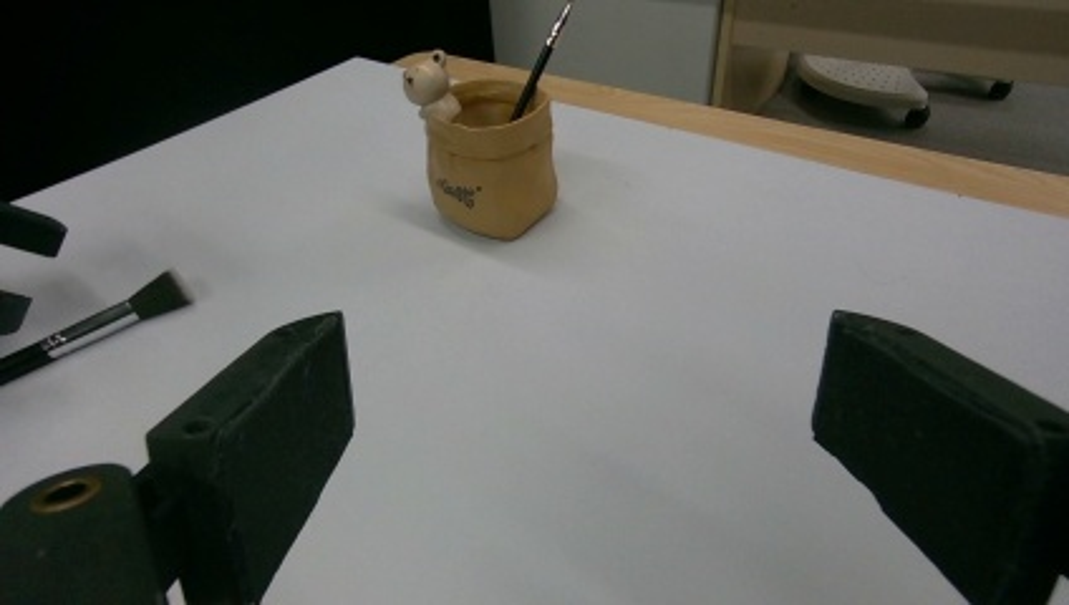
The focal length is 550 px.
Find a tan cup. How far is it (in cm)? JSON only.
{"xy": [490, 170], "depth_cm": 31.5}
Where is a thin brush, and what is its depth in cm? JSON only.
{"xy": [540, 61], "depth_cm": 33.2}
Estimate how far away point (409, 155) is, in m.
0.447
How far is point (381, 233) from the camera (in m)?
0.365
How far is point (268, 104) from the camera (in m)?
0.558
